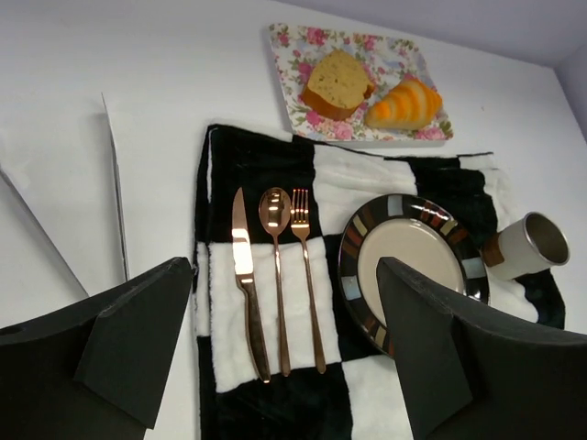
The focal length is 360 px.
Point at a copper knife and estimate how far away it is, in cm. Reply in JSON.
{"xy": [241, 243], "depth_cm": 40.0}
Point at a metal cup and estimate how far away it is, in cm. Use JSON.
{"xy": [533, 245], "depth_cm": 45.0}
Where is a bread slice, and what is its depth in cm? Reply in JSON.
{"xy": [339, 84], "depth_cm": 53.0}
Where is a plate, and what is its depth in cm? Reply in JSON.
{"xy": [390, 60], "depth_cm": 62.5}
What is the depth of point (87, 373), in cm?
7.7
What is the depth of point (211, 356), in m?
0.347
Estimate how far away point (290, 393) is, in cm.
36.5
